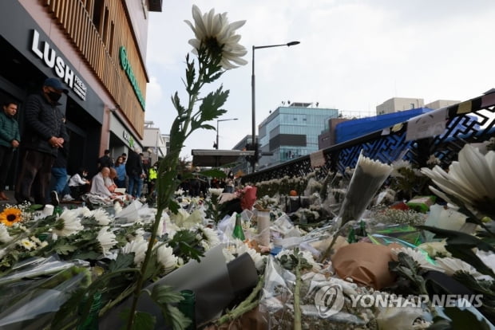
[INFO] greater camera distance (the brown paper bag, the person wearing hat located at x=40, y=140): The person wearing hat.
[INFO] estimated depth of the spot at x=445, y=180: 2.5ft.
[INFO] range to the spot at x=25, y=250: 4.0ft.
